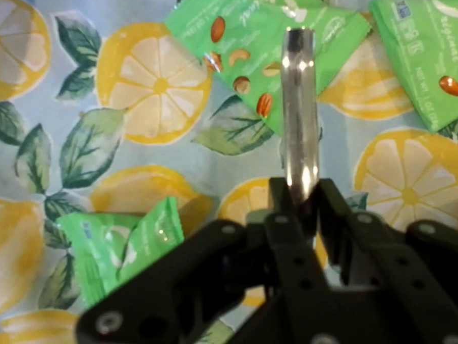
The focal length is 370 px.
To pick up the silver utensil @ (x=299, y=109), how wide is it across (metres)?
About 0.015 metres

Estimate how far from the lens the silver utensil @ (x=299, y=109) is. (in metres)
About 0.159 metres

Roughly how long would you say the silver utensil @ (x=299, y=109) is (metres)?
About 0.075 metres

